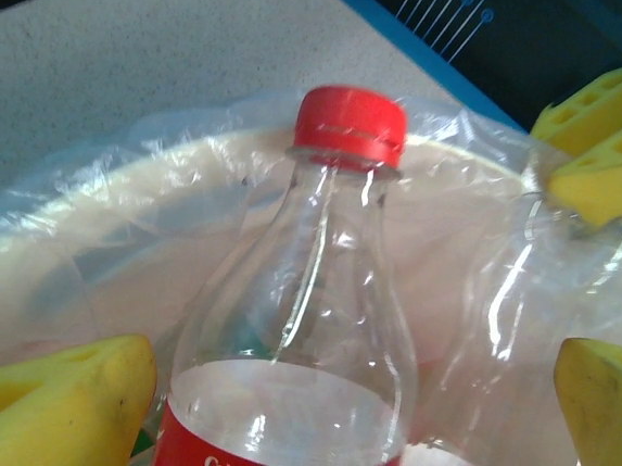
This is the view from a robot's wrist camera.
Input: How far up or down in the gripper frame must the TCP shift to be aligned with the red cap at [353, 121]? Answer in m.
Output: 0.04 up
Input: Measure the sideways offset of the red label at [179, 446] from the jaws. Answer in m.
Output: 0.03 to the left
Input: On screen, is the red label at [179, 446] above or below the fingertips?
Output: below
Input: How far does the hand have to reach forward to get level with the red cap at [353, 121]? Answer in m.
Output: 0.04
